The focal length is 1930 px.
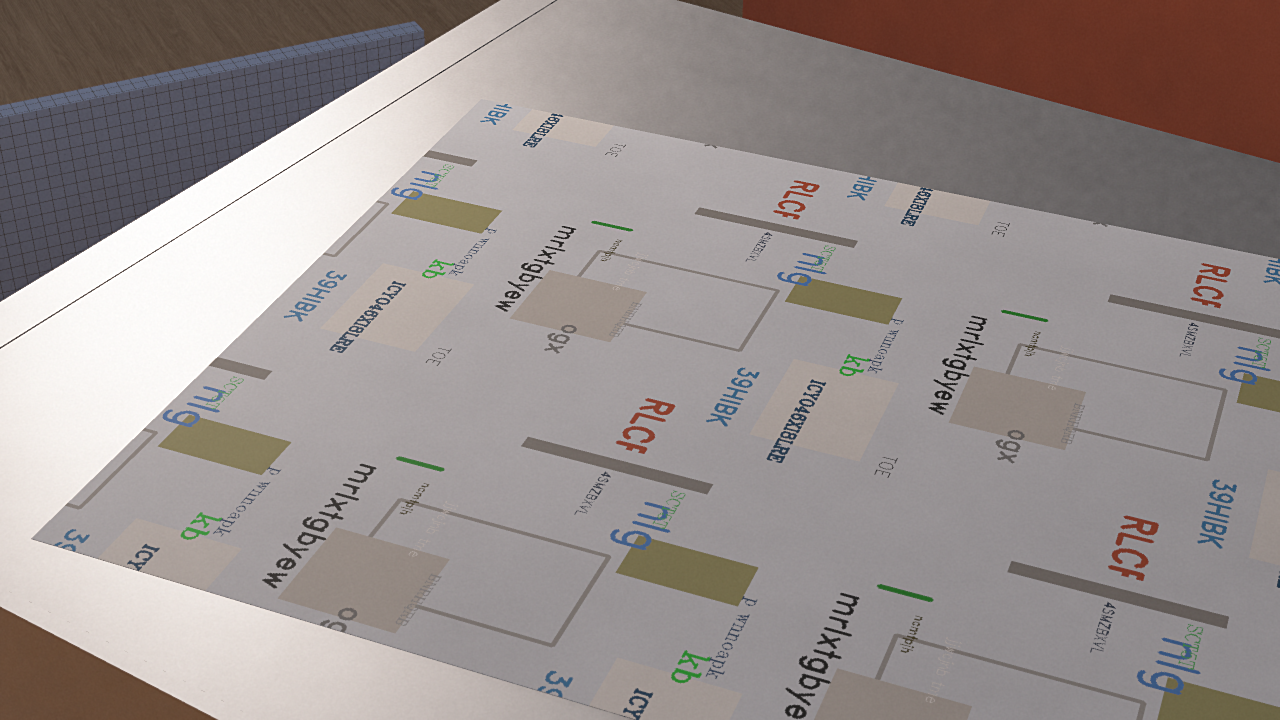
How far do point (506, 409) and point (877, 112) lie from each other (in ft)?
0.570

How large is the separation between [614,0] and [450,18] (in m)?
3.086

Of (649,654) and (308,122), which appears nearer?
(649,654)

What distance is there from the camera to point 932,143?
533 mm

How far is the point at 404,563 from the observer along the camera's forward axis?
38.6cm

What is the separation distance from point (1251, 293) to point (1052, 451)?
0.088 meters

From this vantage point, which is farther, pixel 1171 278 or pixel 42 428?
pixel 1171 278

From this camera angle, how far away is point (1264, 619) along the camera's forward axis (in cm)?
37.6

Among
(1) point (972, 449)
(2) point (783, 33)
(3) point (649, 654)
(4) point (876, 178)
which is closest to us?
(3) point (649, 654)

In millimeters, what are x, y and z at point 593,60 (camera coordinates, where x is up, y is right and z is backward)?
(89, -14, -573)

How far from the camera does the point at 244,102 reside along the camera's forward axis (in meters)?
1.515

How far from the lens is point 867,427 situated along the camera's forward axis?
0.425 meters

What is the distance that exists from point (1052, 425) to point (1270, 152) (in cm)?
60.7

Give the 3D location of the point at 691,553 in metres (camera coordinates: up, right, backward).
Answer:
(-0.039, 0.010, -0.390)

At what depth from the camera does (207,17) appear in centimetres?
362.1

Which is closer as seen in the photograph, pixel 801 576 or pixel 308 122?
pixel 801 576

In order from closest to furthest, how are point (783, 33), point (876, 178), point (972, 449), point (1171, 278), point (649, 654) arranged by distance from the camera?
point (649, 654)
point (972, 449)
point (1171, 278)
point (876, 178)
point (783, 33)

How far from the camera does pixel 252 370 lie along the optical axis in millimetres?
441

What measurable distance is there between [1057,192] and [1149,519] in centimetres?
13.6

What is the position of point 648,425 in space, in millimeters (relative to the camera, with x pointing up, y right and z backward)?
(-14, 2, -425)

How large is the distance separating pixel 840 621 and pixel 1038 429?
0.261ft

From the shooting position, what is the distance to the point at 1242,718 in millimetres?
354

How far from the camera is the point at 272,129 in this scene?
1.539 m
